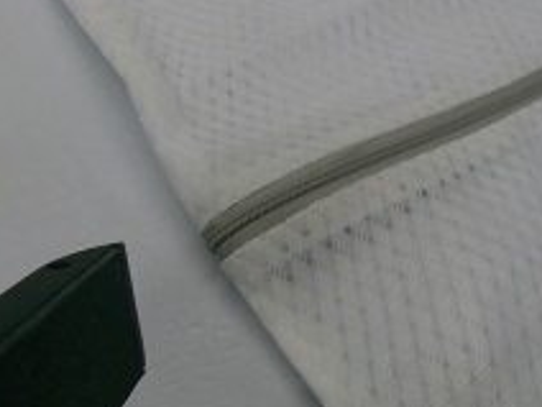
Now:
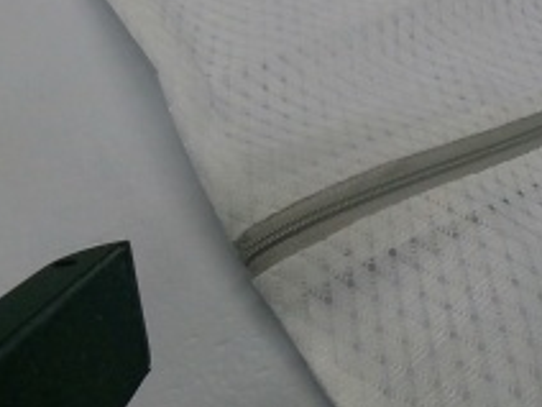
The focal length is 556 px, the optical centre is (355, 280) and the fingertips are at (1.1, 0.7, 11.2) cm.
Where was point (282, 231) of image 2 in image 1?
[243, 218]
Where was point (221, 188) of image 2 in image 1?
[187, 184]
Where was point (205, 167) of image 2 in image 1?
[173, 167]
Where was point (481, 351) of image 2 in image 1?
[432, 312]
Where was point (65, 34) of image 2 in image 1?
[47, 61]
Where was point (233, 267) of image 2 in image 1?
[205, 257]
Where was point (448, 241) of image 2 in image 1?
[400, 216]
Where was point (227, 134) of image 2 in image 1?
[193, 137]
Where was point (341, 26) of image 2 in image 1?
[300, 31]
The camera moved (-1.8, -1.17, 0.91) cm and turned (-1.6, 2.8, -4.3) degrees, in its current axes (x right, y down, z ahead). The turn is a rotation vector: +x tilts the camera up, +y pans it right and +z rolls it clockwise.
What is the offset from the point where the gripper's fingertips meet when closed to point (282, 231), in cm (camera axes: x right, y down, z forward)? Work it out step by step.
Match in image 1: (243, 218)
Lens distortion: small
Corrected for the turn = (243, 218) rotated by (1.6, -2.8, 4.3) degrees = (220, 192)
Disparity in x = 220 - 282 = -62 px
Pixels from centre = 220 - 355 = -135 px
Depth = (focal length * move right - pixels from centre * move ahead) / disparity = (556 * (-1.8) - (-135) * 0.91) / (-62) = (-1000.8 - (-122.85)) / (-62) = -877.95 / (-62) = 14.2 cm
Right of the camera = (x - centre x) * depth / focal length = (282 - 355) * 14.2 / 556 = -1.9 cm
Down from the camera = (y - centre y) * depth / focal length = (231 - 280) * 14.2 / 556 = -1.3 cm
From the fingertips = (right, down, depth) - fingertips = (-1.9, -1.3, 14.2) - (1.1, 0.7, 11.2) = (-3.0, -2.0, 3.0) cm
Between the fingers? no
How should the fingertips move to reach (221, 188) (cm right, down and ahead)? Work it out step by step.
Match in image 1: (187, 184)
Lens distortion: small
Corrected for the turn = (187, 184) rotated by (1.6, -2.8, 4.3) degrees = (164, 153)
Disparity in x = 164 - 221 = -57 px
Pixels from centre = 164 - 355 = -191 px
Depth = (focal length * move right - pixels from centre * move ahead) / disparity = (556 * (-1.8) - (-191) * 0.91) / (-57) = (-1000.8 - (-173.81)) / (-57) = -826.99 / (-57) = 14.5 cm
Right of the camera = (x - centre x) * depth / focal length = (221 - 355) * 14.5 / 556 = -3.5 cm
Down from the camera = (y - centre y) * depth / focal length = (188 - 280) * 14.5 / 556 = -2.4 cm
From the fingertips = (right, down, depth) - fingertips = (-3.5, -2.4, 14.5) - (1.1, 0.7, 11.2) = (-4.6, -3.1, 3.3) cm
Between the fingers? no
